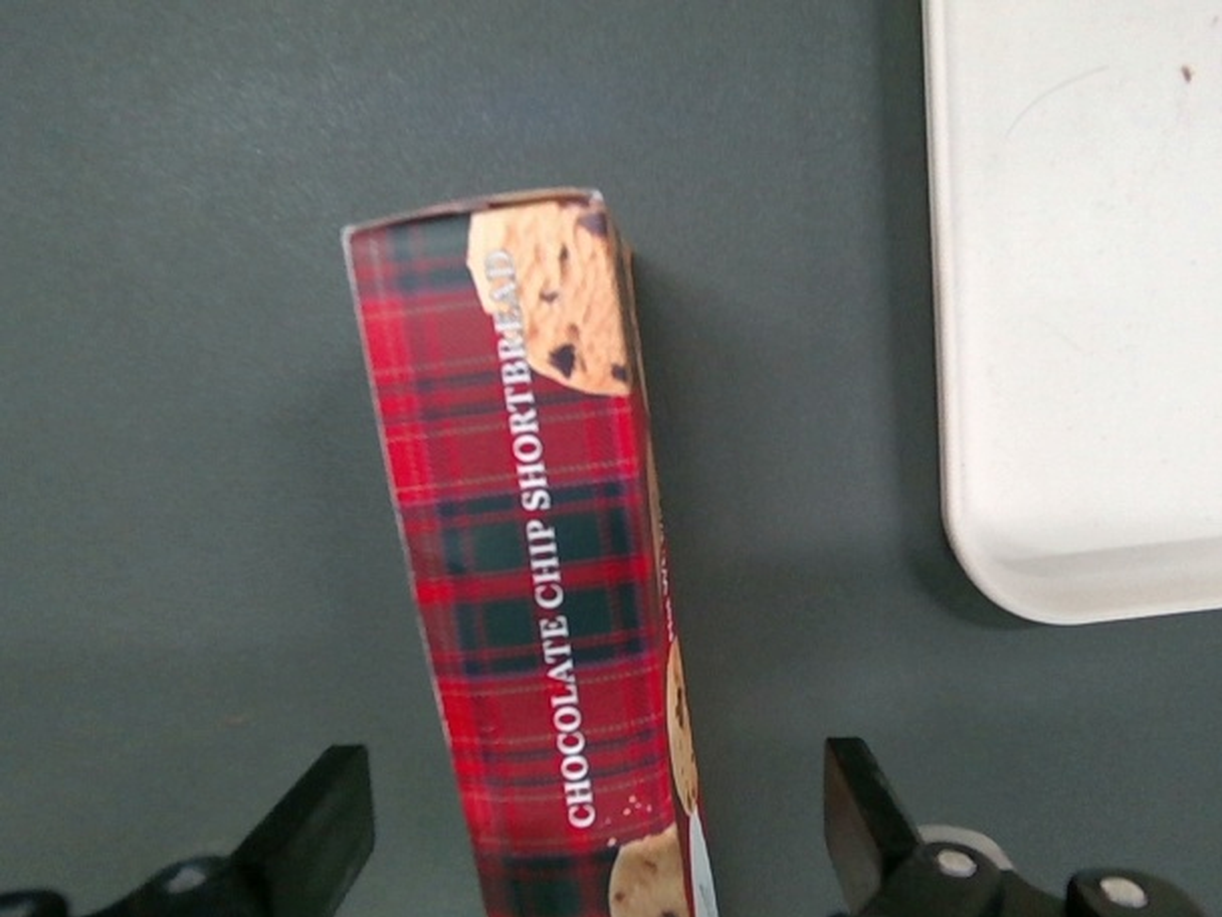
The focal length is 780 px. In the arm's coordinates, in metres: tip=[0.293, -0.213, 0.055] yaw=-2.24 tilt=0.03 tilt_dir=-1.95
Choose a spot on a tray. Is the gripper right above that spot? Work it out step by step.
Tray: at (1106, 300)
Going straight down, the gripper lands at: (591, 743)
Gap right in the picture ≈ 0.135 m
Gap up in the picture ≈ 0.094 m
Picture right, in the arm's axes = (cos(yaw), sin(yaw)) = (cos(-2.24), sin(-2.24)) = (-0.620, -0.784)
Picture up, in the arm's axes = (-sin(yaw), cos(yaw)) = (0.784, -0.620)
Move = gap right · picture right + gap up · picture up = 0.135 · (-0.620, -0.784) + 0.094 · (0.784, -0.620) = (-0.010, -0.164) m
New position = tip + move = (0.293, -0.213) + (-0.010, -0.164) = (0.283, -0.377) m
Distance to move = √((-0.010)² + (-0.164)²) = 0.164 m
Lined up (within 0.02 m)? 0.164 ≥ 0.02, so no
